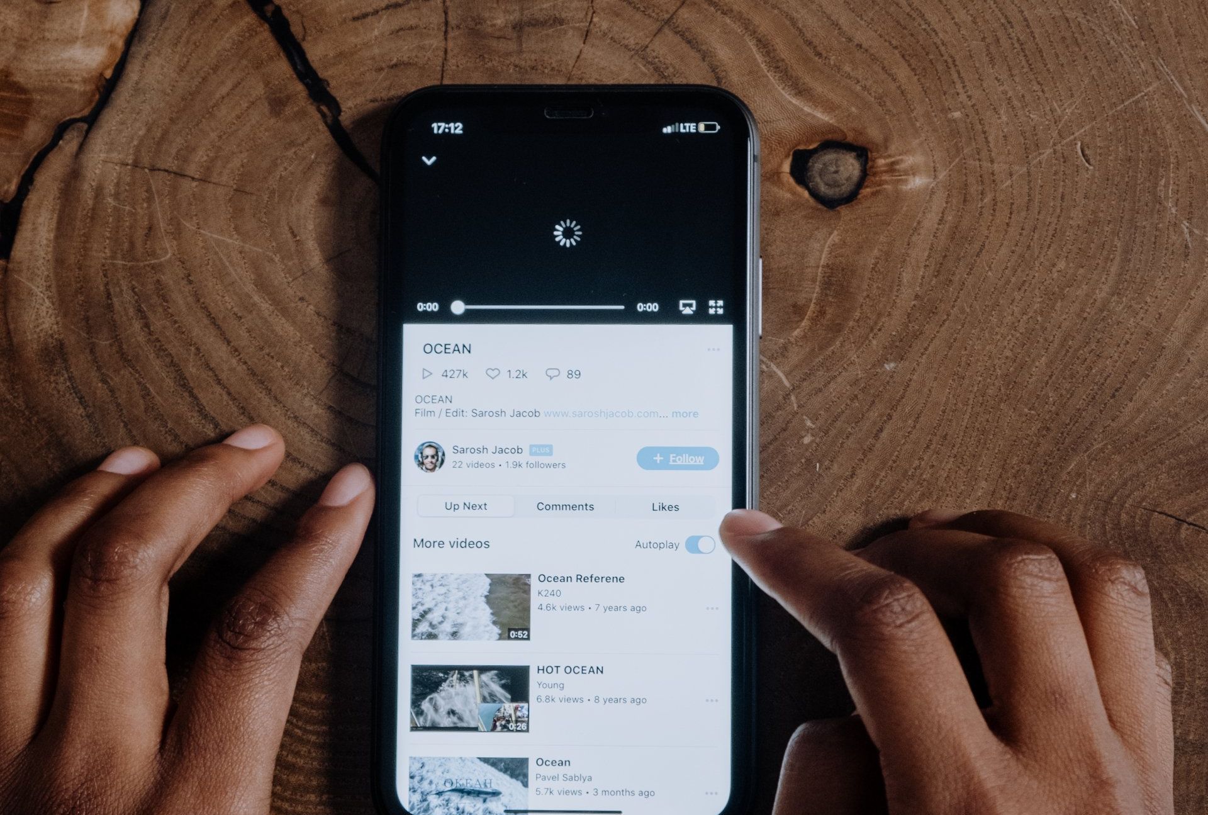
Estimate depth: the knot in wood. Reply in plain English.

The z-distance from the camera to the knot in wood is 20.3 cm.

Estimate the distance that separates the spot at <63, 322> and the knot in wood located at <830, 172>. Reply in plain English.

Measured point to point, the spot at <63, 322> and the knot in wood located at <830, 172> are 15.0 cm apart.

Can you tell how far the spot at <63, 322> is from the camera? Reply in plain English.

The spot at <63, 322> lies at roughly 20.5 cm from the camera.

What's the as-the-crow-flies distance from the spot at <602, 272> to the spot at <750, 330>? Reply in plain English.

The vector from the spot at <602, 272> to the spot at <750, 330> has a length of 2.9 cm.

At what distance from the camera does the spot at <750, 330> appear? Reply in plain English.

From the lens, the spot at <750, 330> is about 19.6 cm away.

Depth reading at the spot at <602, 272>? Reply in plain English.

The spot at <602, 272> has a depth from the camera of 19.7 cm.

